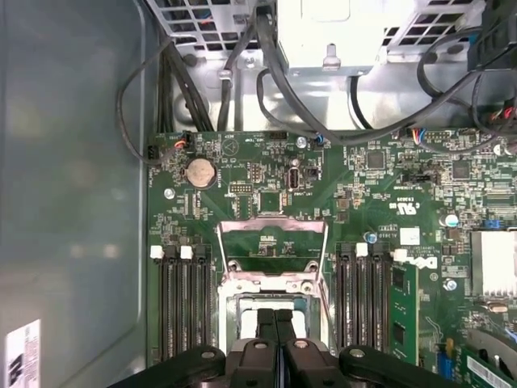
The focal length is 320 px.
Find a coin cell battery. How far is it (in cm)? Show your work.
Pixel: (199, 171)
Opposite edges: (189, 161), (212, 184)
Size in the image = √((212 - 189)² + (184 - 161)²) = 33 px
True size ≈ 2.3 cm
Distance = focal length · true size / size in the image = 320 · 2.3 / 33 = 22.3 cm
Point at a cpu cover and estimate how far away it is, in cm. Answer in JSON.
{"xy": [245, 225], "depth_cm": 22.4}
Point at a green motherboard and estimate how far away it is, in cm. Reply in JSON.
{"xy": [363, 203], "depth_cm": 22.3}
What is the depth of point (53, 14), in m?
0.14
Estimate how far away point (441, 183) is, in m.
0.22
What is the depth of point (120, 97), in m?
0.19
